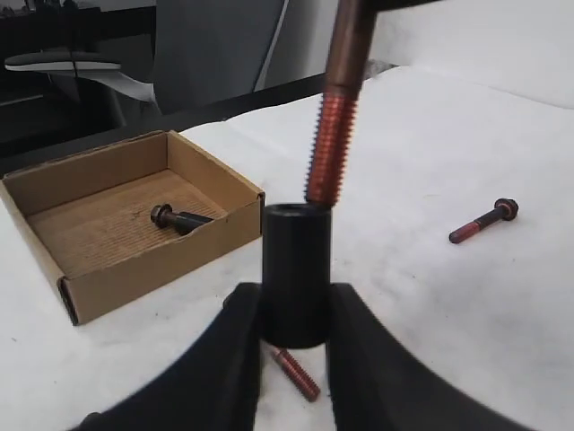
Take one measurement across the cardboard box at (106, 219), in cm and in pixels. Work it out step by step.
Physical size ≈ 15.6 cm
Edge pixels: (35, 255), (222, 162)
Size in the image = √((222 - 35)² + (255 - 162)²) = 209 px
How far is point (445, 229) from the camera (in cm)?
37.0
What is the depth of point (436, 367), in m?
0.257
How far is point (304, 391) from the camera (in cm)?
23.9
